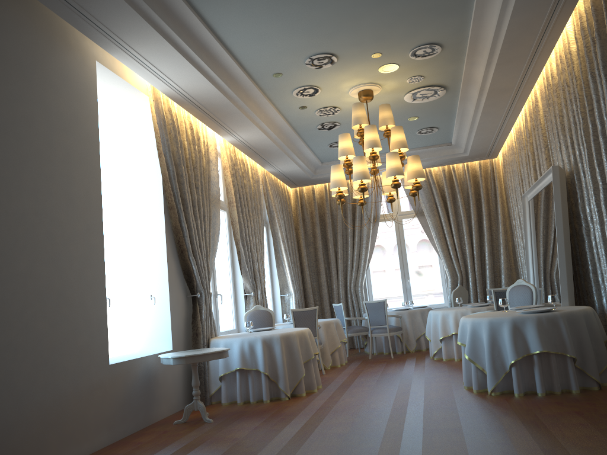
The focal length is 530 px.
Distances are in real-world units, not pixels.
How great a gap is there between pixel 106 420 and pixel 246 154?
19.1 ft

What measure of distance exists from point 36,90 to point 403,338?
25.9 ft

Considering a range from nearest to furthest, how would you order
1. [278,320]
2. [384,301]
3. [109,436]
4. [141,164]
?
1. [109,436]
2. [141,164]
3. [384,301]
4. [278,320]

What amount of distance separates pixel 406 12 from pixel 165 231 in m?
3.99

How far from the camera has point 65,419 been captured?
463 cm

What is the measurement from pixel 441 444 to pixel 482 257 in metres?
8.70

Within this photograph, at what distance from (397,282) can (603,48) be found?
14.3 metres

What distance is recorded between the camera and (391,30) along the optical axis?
6320 millimetres

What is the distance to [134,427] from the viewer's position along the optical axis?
222 inches

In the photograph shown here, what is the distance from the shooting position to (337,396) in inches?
258

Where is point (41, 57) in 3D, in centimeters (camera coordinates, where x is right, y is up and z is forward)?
(-245, 159, 493)

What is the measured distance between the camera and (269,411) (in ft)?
19.8

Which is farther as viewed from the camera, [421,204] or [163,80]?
[421,204]

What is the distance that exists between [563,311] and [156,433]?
4.51 meters

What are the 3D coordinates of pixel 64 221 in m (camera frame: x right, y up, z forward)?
(-2.25, 0.05, 4.95)

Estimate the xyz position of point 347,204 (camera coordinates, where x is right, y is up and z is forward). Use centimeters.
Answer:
(107, 56, 1288)

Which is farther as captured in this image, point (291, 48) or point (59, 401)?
point (291, 48)

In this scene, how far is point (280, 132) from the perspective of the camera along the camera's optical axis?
9.39 m

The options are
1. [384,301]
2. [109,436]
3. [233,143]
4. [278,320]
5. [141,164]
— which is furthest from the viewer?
[278,320]

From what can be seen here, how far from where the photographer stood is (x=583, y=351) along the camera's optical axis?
5.57 metres

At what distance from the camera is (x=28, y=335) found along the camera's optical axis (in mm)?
4324

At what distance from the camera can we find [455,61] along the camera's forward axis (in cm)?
735

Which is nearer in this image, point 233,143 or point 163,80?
point 163,80
